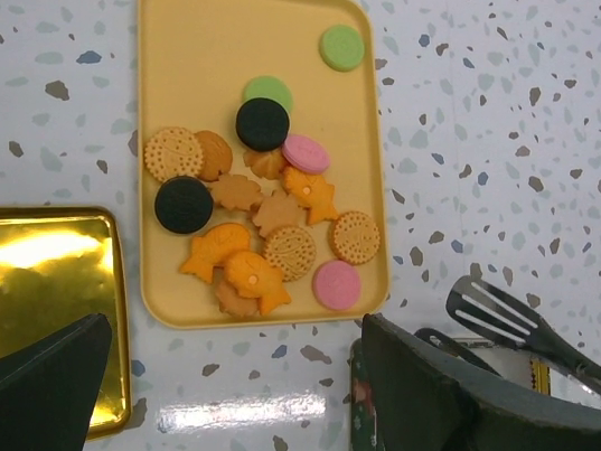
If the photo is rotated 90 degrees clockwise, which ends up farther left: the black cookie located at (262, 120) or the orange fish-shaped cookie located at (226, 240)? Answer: the orange fish-shaped cookie
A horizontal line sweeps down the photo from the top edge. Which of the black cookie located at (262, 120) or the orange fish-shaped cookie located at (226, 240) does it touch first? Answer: the black cookie
